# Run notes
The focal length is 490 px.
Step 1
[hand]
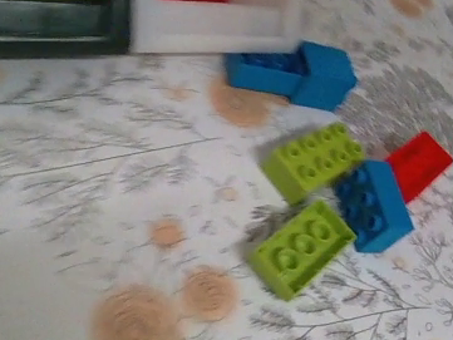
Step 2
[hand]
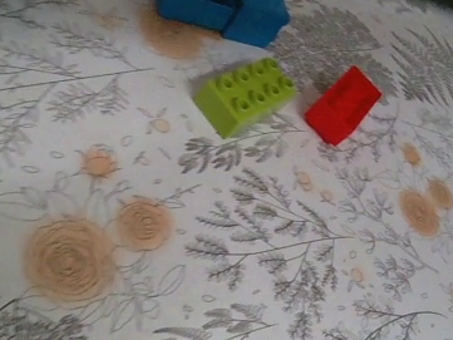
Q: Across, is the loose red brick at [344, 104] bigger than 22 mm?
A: Yes.
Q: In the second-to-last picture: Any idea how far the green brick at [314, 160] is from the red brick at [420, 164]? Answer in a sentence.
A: From the green brick at [314, 160] to the red brick at [420, 164] it is 86 mm.
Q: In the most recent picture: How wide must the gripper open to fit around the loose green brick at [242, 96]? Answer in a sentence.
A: The loose green brick at [242, 96] is approximately 34 mm in width.
